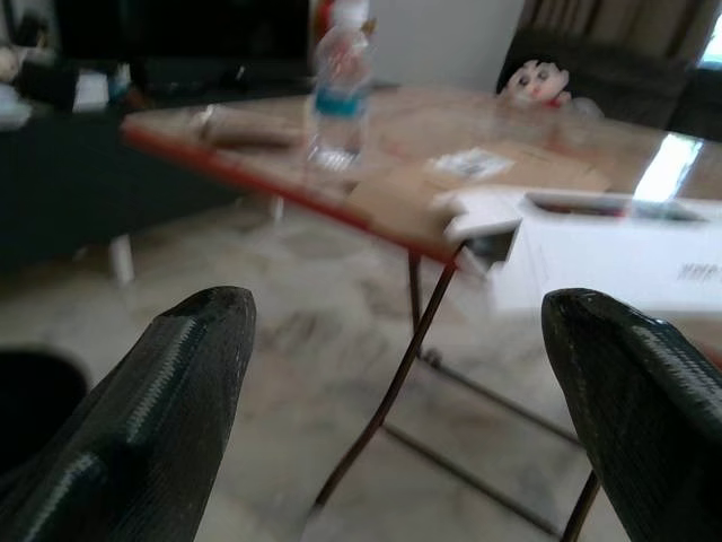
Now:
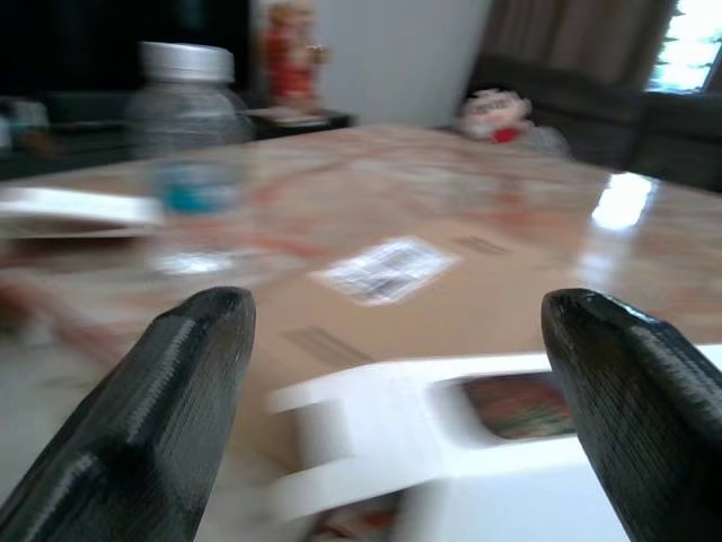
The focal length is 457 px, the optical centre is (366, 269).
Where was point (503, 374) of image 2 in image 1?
[558, 195]
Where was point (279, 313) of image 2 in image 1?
[405, 175]
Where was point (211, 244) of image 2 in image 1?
[349, 139]
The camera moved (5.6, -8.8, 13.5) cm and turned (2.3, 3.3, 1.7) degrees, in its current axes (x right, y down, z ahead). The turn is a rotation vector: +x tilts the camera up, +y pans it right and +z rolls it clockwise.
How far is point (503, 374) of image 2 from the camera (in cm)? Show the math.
In image 1: (558, 195)
Lens distortion: small
With the camera's turn undone = (558, 195) rotated by (-2.3, -3.3, -1.7) degrees = (525, 210)
Parallax in y = 210 - 374 = -164 px
Pixels from centre = 210 - 269 = -59 px
Depth = (focal length · move down - pixels from centre · move ahead) / parallax = (457 · (-8.8) - (-59) · 13.5) / (-164) = (-4021.6 - (-796.5)) / (-164) = -3225.1 / (-164) = 19.7 cm
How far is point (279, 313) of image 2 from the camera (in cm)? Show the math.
In image 1: (405, 175)
Lens distortion: small
With the camera's turn undone = (405, 175) rotated by (-2.3, -3.3, -1.7) degrees = (376, 194)
Parallax in y = 194 - 313 = -119 px
Pixels from centre = 194 - 269 = -75 px
Depth = (focal length · move down - pixels from centre · move ahead) / parallax = (457 · (-8.8) - (-75) · 13.5) / (-119) = (-4021.6 - (-1012.5)) / (-119) = -3009.1 / (-119) = 25.3 cm
